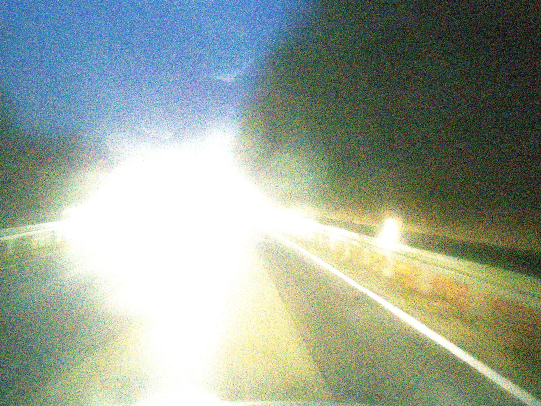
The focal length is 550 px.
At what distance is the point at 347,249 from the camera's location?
52.0 feet

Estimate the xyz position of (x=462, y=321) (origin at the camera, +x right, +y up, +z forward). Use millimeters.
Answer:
(2269, -1330, 6522)

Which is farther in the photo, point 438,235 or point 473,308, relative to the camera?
point 438,235

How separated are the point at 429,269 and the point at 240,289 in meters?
3.21

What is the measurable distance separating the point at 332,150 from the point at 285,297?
3050 centimetres

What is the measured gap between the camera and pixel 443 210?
1276 centimetres

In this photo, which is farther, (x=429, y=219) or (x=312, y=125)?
(x=312, y=125)

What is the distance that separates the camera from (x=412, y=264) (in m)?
11.4

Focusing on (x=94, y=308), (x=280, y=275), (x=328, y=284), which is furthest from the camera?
(x=280, y=275)

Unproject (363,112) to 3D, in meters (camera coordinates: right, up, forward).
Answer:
(4.40, 4.07, 25.87)

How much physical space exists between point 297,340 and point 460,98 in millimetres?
14351

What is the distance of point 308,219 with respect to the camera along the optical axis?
93.0 feet

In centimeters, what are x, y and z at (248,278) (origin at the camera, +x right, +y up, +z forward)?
(-43, -141, 1069)

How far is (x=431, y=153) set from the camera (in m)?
19.5

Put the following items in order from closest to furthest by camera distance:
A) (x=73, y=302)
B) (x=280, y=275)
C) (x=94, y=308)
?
(x=94, y=308), (x=73, y=302), (x=280, y=275)

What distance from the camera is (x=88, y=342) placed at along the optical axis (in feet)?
19.5

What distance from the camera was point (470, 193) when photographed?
12.4 metres

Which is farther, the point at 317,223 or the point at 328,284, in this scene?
the point at 317,223

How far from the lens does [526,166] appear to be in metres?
11.6

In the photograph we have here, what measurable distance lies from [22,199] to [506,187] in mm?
50641

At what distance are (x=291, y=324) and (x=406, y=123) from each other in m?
16.6

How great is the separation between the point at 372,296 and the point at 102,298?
14.4 ft

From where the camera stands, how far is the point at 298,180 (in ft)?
157
